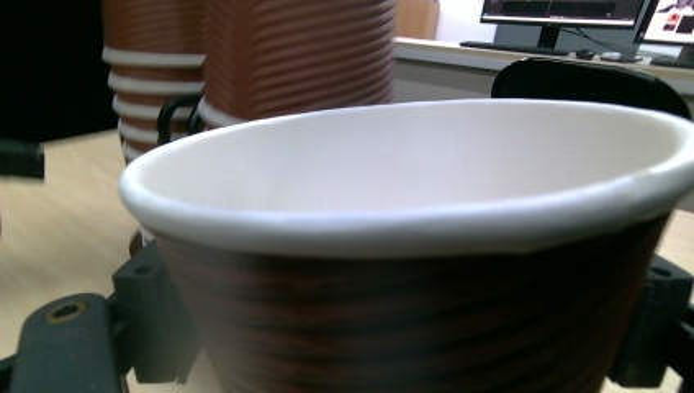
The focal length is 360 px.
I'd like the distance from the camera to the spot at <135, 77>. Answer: 18.9 cm
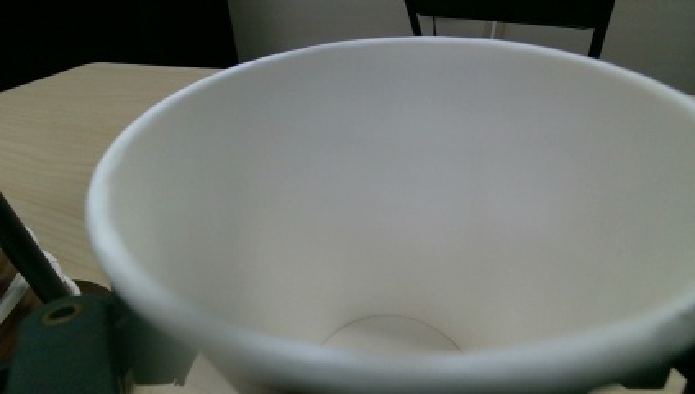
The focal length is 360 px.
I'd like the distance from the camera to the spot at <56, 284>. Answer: 9.1 cm
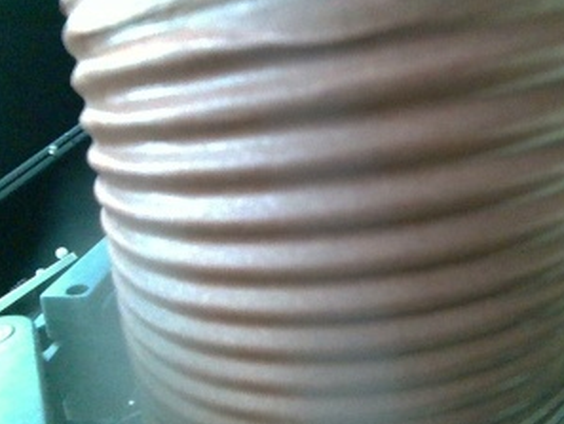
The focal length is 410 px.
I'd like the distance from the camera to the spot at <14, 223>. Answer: 109.9 cm
